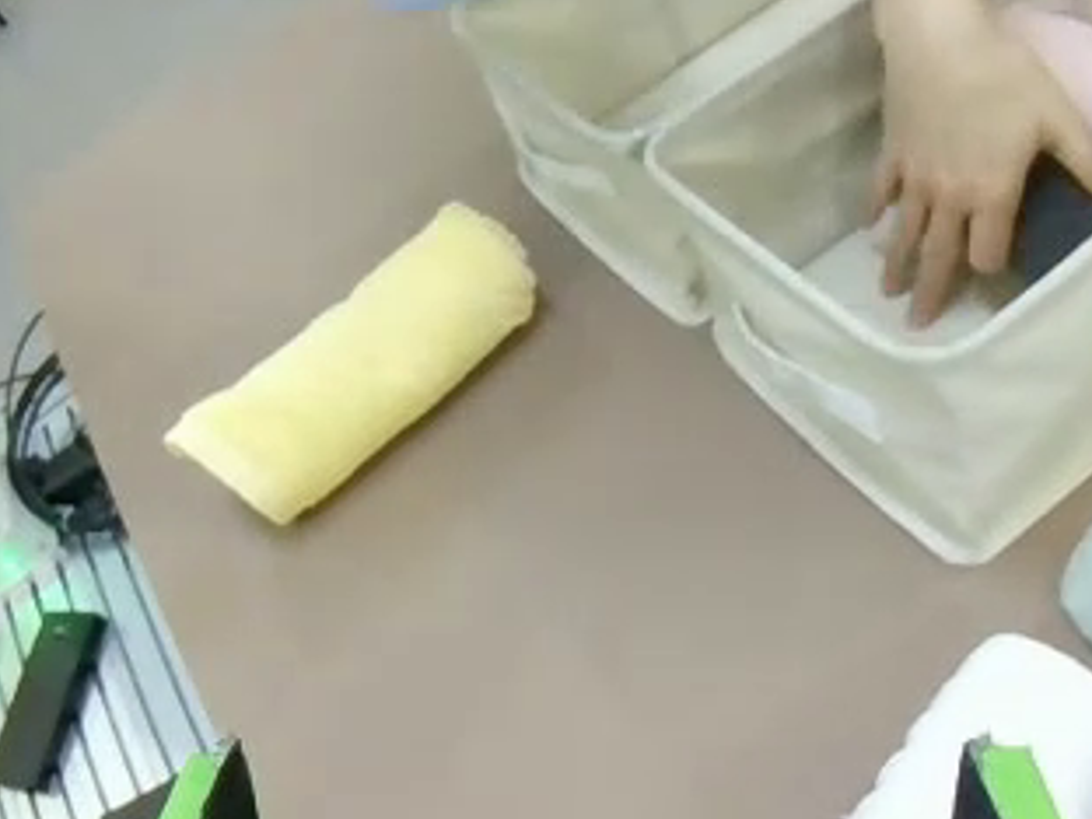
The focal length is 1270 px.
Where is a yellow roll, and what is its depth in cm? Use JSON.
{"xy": [309, 418], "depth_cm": 70.0}
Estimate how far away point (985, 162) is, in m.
0.557
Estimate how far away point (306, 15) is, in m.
1.113
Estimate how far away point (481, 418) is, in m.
0.736
